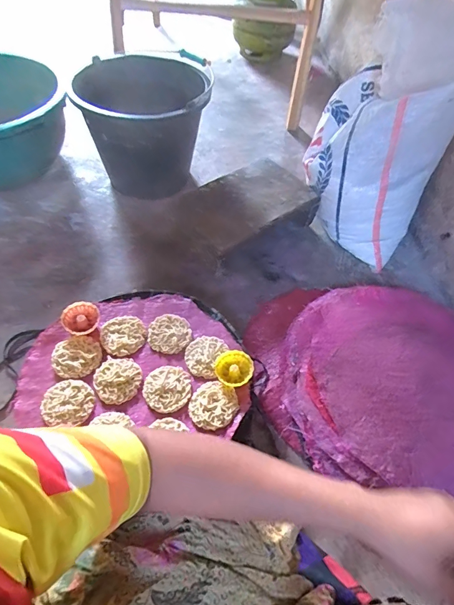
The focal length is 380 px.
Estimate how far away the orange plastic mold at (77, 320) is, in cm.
66.7
